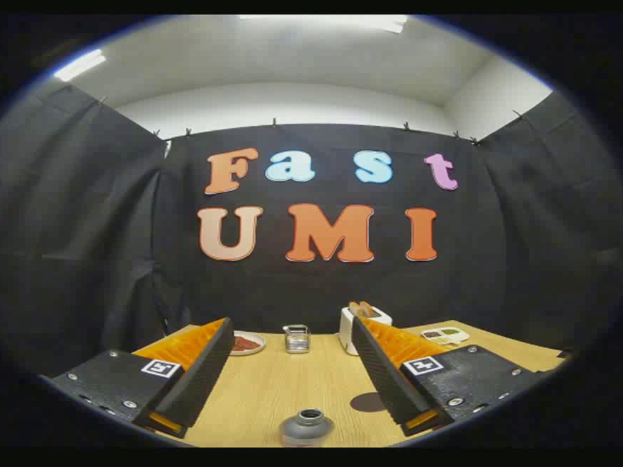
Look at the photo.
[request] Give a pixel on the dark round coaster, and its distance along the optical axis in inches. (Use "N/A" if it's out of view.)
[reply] (367,402), 13.8 in
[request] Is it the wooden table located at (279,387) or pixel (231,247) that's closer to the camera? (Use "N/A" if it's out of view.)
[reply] the wooden table located at (279,387)
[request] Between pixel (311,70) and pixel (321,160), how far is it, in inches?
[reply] 38.8 in
